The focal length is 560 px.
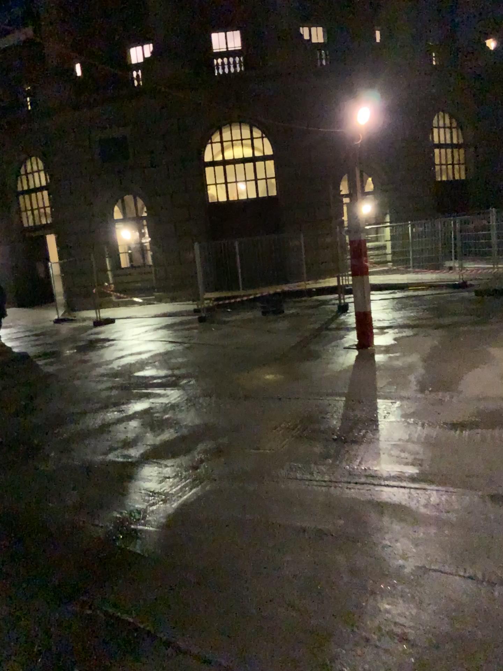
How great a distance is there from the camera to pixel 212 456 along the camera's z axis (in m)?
3.98

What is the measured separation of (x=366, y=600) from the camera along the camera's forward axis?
218 centimetres

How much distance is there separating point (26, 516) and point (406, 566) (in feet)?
6.76

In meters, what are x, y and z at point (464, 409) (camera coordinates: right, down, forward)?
(1.69, 0.64, 4.43)

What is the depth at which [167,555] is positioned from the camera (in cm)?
264

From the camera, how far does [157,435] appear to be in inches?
178

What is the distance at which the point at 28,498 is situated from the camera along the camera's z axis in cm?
336

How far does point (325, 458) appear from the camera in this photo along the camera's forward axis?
373cm

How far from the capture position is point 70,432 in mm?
4707

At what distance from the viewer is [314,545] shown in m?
2.63

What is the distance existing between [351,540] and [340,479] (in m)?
0.73

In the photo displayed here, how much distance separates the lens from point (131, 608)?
89.6 inches

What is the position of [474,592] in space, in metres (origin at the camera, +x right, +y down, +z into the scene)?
(0.87, 1.03, 2.17)

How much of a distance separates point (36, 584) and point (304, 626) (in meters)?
1.25

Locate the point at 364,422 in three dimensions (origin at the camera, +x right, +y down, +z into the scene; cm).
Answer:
(89, 73, 438)

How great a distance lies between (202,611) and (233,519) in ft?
2.62
